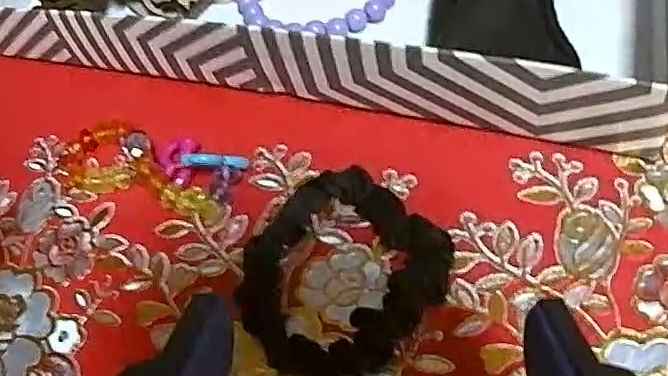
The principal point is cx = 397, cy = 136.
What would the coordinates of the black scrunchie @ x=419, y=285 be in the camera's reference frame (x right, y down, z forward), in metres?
0.013, 0.039, 0.172

